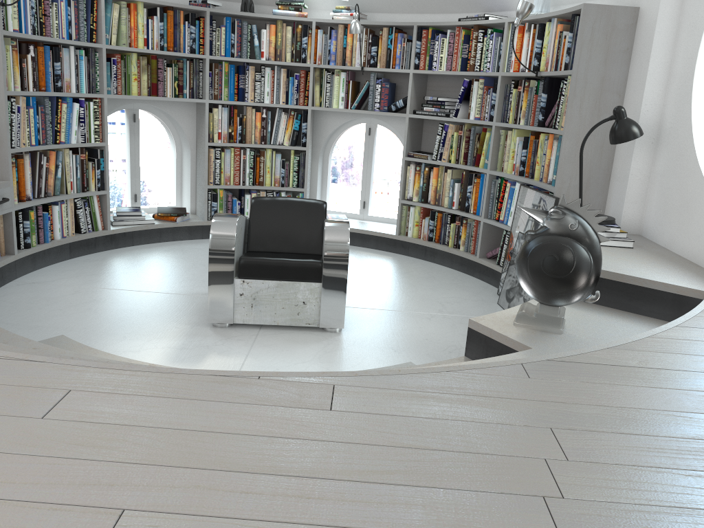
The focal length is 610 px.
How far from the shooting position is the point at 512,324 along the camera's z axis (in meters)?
2.57

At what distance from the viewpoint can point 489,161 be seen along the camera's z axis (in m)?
4.87

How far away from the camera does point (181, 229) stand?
560cm

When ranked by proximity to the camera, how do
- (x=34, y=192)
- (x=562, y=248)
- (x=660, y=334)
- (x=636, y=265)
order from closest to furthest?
(x=660, y=334) < (x=562, y=248) < (x=636, y=265) < (x=34, y=192)

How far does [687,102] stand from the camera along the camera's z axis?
11.0 feet

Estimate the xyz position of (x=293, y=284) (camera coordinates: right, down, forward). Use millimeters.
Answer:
(-345, 233, 3619)

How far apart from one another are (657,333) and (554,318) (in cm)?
46

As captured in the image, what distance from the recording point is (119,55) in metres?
4.94

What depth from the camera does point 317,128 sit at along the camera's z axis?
19.8ft

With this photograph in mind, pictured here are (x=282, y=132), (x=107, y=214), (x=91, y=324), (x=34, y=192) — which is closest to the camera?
(x=91, y=324)

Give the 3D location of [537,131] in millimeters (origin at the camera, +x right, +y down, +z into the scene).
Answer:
(1377, -848, 4529)

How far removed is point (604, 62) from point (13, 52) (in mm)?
3860

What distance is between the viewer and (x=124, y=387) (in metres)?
1.47

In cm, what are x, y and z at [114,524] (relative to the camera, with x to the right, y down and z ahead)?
(-40, 46, 102)

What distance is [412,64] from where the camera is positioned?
17.4ft

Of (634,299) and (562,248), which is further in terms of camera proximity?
(634,299)

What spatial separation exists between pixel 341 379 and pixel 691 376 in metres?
1.02

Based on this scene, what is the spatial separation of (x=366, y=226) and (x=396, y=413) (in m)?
4.57

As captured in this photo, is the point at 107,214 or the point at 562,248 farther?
the point at 107,214

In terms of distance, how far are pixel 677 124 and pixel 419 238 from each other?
257 centimetres

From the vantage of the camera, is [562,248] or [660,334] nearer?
[660,334]

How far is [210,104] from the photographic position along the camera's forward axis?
576 centimetres

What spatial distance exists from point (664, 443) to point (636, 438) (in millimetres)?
60
